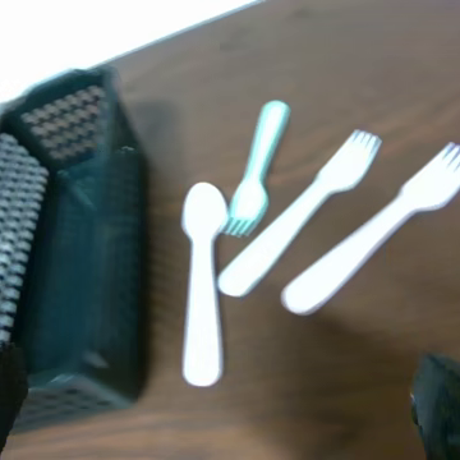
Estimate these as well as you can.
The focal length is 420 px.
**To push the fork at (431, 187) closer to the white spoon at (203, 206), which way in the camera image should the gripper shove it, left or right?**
left

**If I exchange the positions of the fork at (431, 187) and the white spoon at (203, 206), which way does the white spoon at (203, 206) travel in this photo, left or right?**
right

